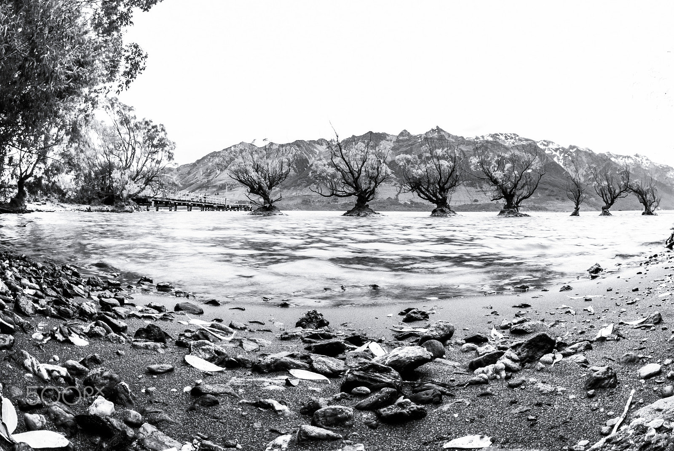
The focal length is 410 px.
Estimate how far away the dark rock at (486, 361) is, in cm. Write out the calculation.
Edges: (468, 365), (503, 354)
Actual span ≈ 26.2 cm
Apparent span = √((503 − 468)² + (365 − 354)²) = 37 px
Distance = focal length × actual span ÷ apparent span = 410 × 26.2 ÷ 37 = 290.3 cm
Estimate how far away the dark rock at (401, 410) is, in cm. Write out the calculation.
Edges: (378, 416), (424, 407)
Actual span ≈ 24.6 cm
Apparent span = √((424 − 378)² + (416 − 407)²) = 47 px
Distance = focal length × actual span ÷ apparent span = 410 × 24.6 ÷ 47 = 214.6 cm
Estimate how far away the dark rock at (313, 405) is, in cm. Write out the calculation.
Edges: (299, 413), (323, 398)
Actual span ≈ 15.8 cm
Apparent span = √((323 − 299)² + (413 − 398)²) = 28 px
Distance = focal length × actual span ÷ apparent span = 410 × 15.8 ÷ 28 = 231.4 cm
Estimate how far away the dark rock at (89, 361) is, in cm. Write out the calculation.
Edges: (83, 365), (99, 355)
Actual span ≈ 12.3 cm
Apparent span = √((99 − 83)² + (365 − 355)²) = 19 px
Distance = focal length × actual span ÷ apparent span = 410 × 12.3 ÷ 19 = 265.4 cm
